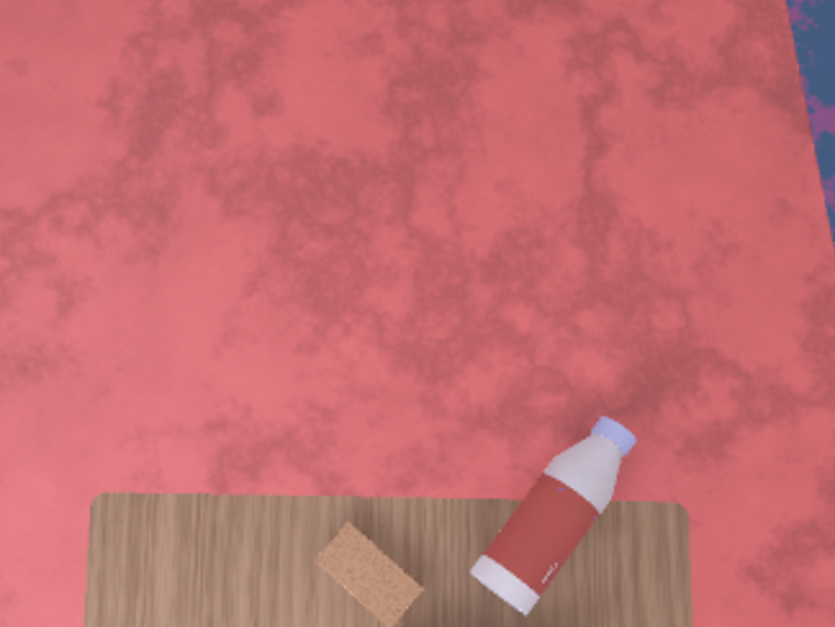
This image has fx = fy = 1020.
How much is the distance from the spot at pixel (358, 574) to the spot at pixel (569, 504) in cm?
About 15.7 centimeters
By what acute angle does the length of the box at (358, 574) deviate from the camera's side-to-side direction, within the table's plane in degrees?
About 41 deg
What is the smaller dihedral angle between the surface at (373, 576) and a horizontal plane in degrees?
About 0 deg
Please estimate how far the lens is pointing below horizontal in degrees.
About 77 deg
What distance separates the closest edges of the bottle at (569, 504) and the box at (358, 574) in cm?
About 3.4 centimeters
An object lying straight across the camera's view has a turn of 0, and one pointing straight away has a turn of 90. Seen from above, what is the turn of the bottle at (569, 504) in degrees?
About 53 deg
